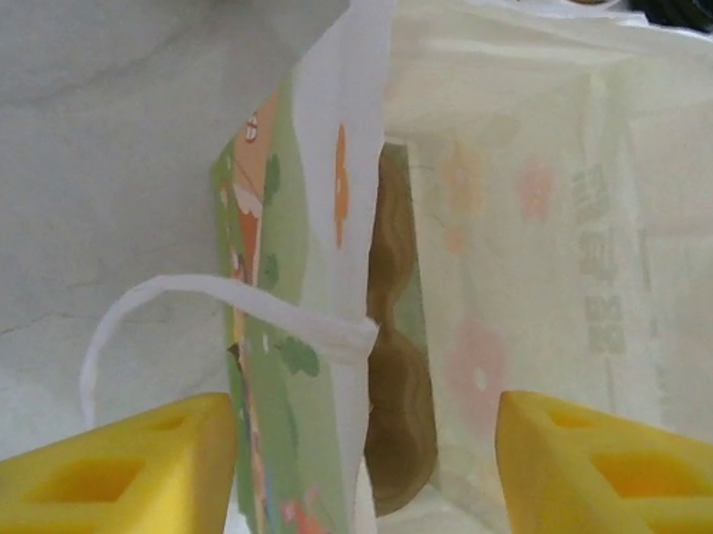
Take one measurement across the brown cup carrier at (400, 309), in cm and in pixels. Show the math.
True size ≈ 19.4 cm
Edges: (400, 167), (400, 506)
Size in pixels = 506 - 167 = 339 px
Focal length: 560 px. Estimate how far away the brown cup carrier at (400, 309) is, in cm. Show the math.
Depth = focal length × true size / size in pixels = 560 × 19.4 / 339 = 32.0 cm
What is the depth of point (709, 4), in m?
0.453
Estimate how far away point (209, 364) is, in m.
0.332
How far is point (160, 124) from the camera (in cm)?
33.2
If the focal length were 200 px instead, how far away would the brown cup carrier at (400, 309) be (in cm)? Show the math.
Depth = focal length × true size / size in pixels = 200 × 19.4 / 339 = 11.4 cm
